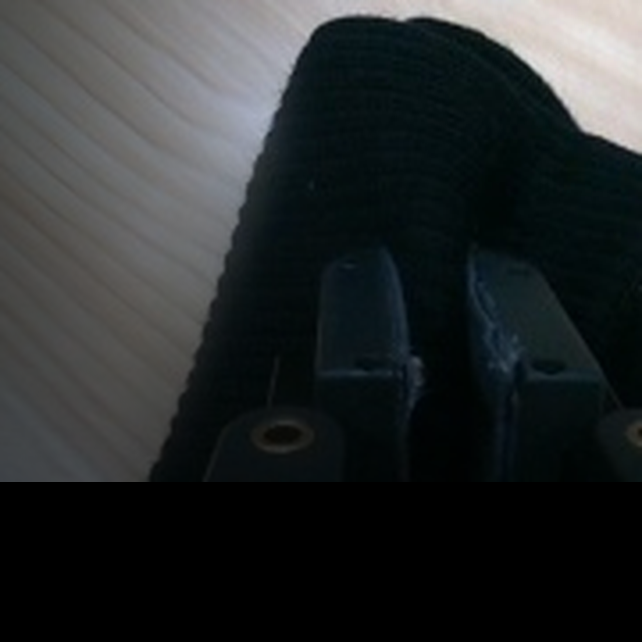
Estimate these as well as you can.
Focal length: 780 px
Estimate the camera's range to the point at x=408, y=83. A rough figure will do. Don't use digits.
Four inches.
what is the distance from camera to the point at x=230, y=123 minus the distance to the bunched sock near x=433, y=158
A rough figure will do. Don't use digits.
Three inches.
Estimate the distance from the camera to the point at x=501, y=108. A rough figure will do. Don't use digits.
Four inches.
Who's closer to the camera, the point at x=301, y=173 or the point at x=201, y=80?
The point at x=301, y=173.
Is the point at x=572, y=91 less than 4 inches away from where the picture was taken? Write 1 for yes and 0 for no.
0
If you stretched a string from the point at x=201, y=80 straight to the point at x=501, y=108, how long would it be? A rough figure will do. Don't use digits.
Three inches.
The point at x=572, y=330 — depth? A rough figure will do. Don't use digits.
Three inches.
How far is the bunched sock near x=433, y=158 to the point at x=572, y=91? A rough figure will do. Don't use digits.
Three inches.
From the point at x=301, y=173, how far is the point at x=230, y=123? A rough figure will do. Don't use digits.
Three inches.
